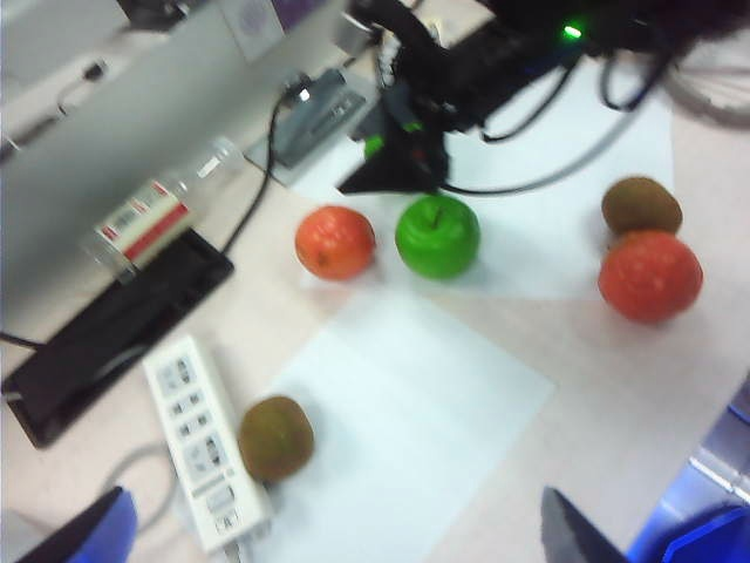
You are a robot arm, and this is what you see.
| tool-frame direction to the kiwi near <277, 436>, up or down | down |
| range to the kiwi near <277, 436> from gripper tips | 35.8 cm |
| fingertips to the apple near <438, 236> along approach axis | 37.1 cm |
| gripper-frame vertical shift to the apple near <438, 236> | down: 11.4 cm |
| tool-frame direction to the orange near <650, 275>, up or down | down |
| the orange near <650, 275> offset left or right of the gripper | right: 21.2 cm |
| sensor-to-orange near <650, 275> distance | 41.4 cm |
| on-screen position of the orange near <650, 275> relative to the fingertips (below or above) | above |
